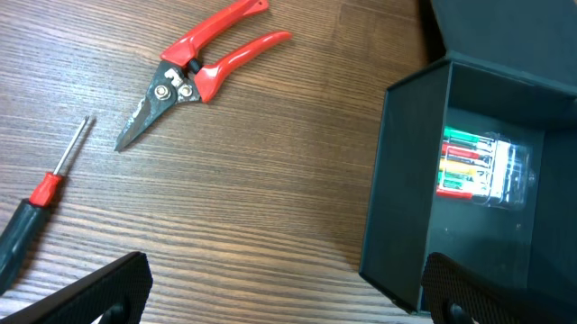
> How far is the box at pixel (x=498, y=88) displaced vertically from the end effector's aim, in the end effector frame? (in centimetres)
2.3 cm up.
> What vertical jog, in the gripper frame, puts the fingertips in line with the pliers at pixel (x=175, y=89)? (in centimetres)
2.3 cm up.
> If I wanted my jaws lined up with the pliers, how far would I slide sideways? (in centimetres)
9.0 cm left.
> The gripper must shift which way to line up with the screwdriver at pixel (x=31, y=215), left or right?
Left.
